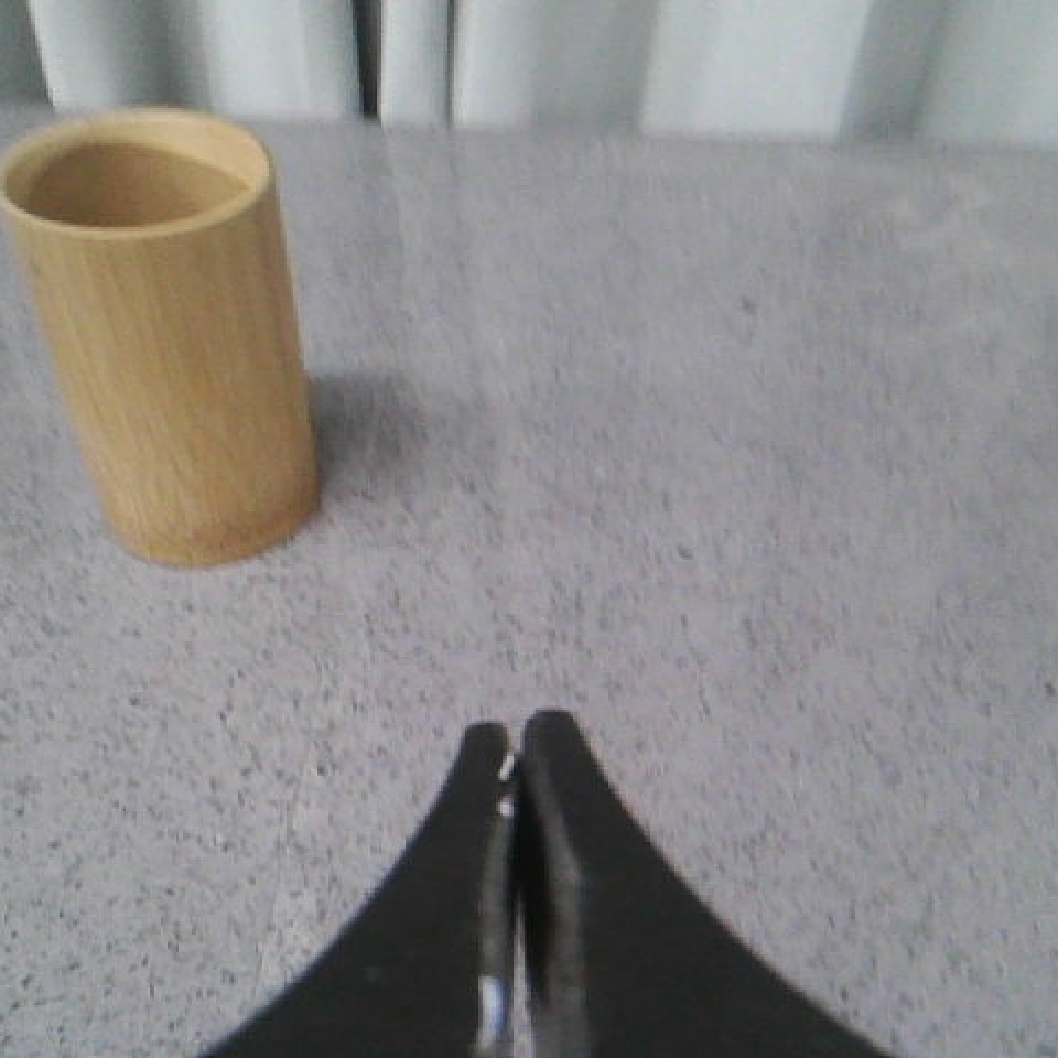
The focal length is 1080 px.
<question>The bamboo cylinder — real length, in inches?</question>
<answer>About 6in</answer>
<question>Test: the bamboo cylinder width greater than 3.8in? (Y/N)</question>
<answer>N</answer>
